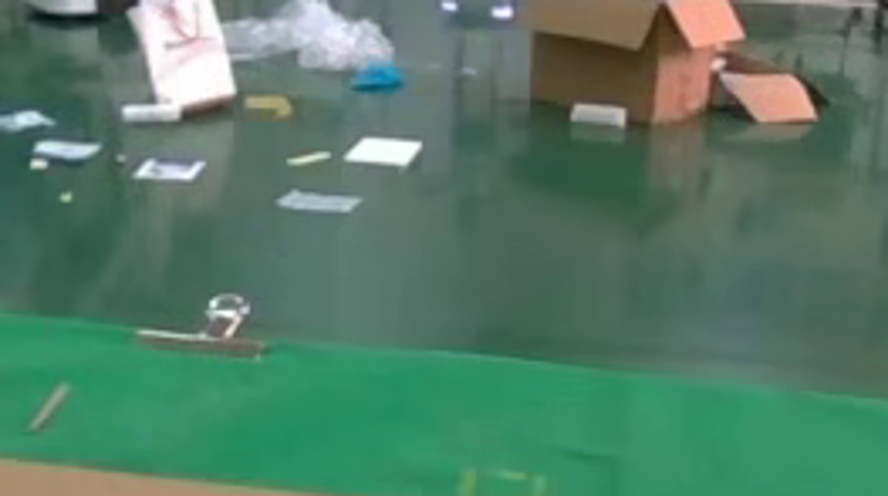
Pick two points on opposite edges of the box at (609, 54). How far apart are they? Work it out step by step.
Actual size ≈ 55.9 cm
Edges: (535, 49), (714, 62)
Apparent size = sqrt((714 - 535)^2 + (62 - 49)^2) = 179 px
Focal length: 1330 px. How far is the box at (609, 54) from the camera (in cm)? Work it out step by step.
Distance = focal length * actual size / apparent size = 1330 * 55.9 / 179 = 415.3 cm
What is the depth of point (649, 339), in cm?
272.8
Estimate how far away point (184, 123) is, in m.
3.813
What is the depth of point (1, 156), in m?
3.463
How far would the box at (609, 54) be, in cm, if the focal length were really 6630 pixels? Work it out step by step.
Distance = focal length * actual size / apparent size = 6630 * 55.9 / 179 = 2070.5 cm
